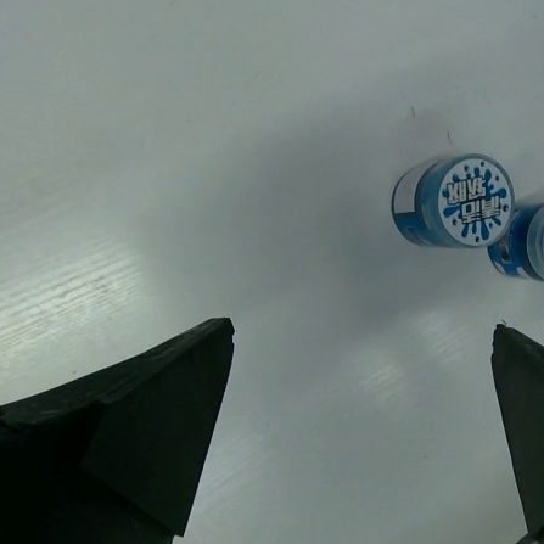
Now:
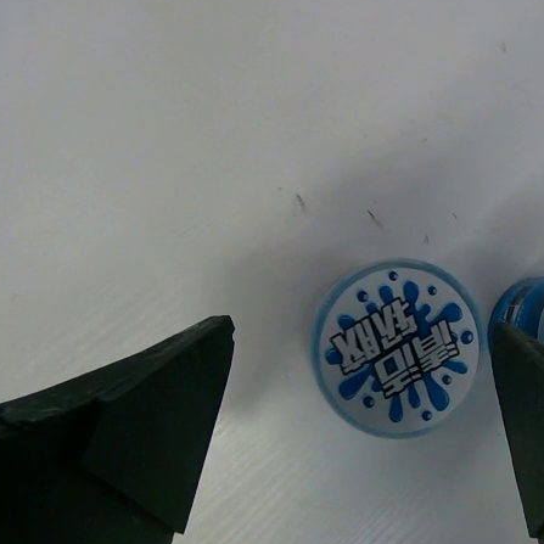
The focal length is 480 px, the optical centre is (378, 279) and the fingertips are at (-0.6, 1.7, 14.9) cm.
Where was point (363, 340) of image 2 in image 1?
[460, 190]
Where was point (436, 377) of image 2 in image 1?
[486, 222]
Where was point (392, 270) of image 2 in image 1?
[482, 161]
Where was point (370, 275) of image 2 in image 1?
[472, 159]
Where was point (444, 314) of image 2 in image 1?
[499, 192]
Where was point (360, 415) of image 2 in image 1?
[449, 228]
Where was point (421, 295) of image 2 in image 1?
[492, 178]
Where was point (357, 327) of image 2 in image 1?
[460, 183]
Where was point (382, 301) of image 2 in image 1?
[474, 174]
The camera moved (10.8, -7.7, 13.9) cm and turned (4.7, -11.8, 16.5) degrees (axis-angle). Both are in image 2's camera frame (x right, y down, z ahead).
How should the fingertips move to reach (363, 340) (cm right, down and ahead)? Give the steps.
Same point in image 1: (460, 190)
Lens distortion: small
With the camera's turn undone = (460, 190) rotated by (-4.7, 11.8, -16.5) degrees = (539, 191)
Disparity in x = 539 - 363 = 176 px
Pixels from centre = 539 - 378 = 161 px
Depth = (focal length × move right - pixels from centre × move ahead) / disparity = (480 × 10.8 - 161 × 13.9) / 176 = (5184 - 2237.9) / 176 = 2946.1 / 176 = 16.7 cm
Right of the camera = (x - centre x) × depth / focal length = (363 - 378) × 16.7 / 480 = -0.5 cm
Down from the camera = (y - centre y) × depth / focal length = (340 - 279) × 16.7 / 480 = 2.1 cm
From the fingertips = (right, down, depth) - fingertips = (-0.5, 2.1, 16.7) - (-0.6, 1.7, 14.9) = (0.1, 0.4, 1.8) cm
Between the fingers? maybe
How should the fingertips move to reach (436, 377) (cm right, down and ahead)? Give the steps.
Same point in image 1: (486, 222)
Lens distortion: small
With the camera's turn undone = (486, 222) rotated by (-4.7, 11.8, -16.5) degrees = (577, 214)
Disparity in y = 214 - 377 = -163 px
Pixels from centre = 214 - 279 = -65 px
Depth = (focal length × move down - pixels from centre × move ahead) / disparity = (480 × (-7.7) - (-65) × 13.9) / (-163) = (-3696 - (-903.5)) / (-163) = -2792.5 / (-163) = 17.1 cm
Right of the camera = (x - centre x) × depth / focal length = (436 - 378) × 17.1 / 480 = 2.1 cm
Down from the camera = (y - centre y) × depth / focal length = (377 - 279) × 17.1 / 480 = 3.5 cm
From the fingertips = (right, down, depth) - fingertips = (2.1, 3.5, 17.1) - (-0.6, 1.7, 14.9) = (2.7, 1.8, 2.2) cm
Between the fingers? no
